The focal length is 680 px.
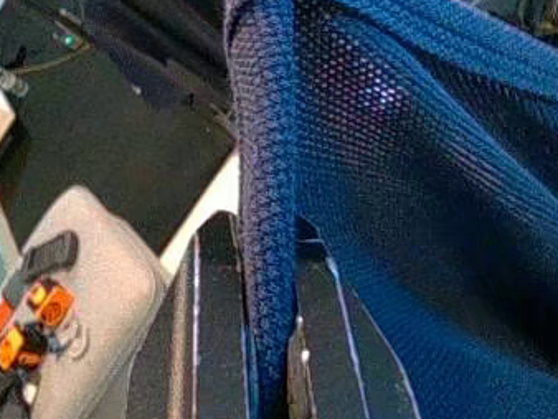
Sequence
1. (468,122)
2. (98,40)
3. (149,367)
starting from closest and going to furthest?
(149,367) < (468,122) < (98,40)

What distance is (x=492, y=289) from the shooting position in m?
0.121

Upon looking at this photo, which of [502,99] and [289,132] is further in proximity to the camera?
[502,99]

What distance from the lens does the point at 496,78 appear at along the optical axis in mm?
107

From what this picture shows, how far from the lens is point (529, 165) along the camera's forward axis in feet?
0.396

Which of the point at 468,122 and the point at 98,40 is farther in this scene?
the point at 98,40

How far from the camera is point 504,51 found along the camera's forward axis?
10.6 cm

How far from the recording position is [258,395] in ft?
0.240

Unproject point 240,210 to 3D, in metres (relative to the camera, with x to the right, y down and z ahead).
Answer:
(-0.005, 0.000, 0.082)

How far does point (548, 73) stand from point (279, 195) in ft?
0.190

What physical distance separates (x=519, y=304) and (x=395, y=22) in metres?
0.057

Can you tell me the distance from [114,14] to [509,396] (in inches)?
42.16

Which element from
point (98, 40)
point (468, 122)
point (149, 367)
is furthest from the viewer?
point (98, 40)

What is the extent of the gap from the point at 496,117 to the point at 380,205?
0.079 feet

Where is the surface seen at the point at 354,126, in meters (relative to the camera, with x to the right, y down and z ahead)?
(0.011, -0.012, 0.100)

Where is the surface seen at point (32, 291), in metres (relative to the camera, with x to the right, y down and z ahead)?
(-0.491, 0.163, 1.314)

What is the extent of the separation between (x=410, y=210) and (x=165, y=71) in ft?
3.456

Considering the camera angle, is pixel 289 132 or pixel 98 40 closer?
pixel 289 132

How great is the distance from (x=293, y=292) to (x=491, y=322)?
5.6cm

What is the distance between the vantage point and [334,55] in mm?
91

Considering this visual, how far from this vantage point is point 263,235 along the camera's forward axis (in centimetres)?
8.0

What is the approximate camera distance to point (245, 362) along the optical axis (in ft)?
0.242

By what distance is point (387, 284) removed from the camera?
0.374 feet
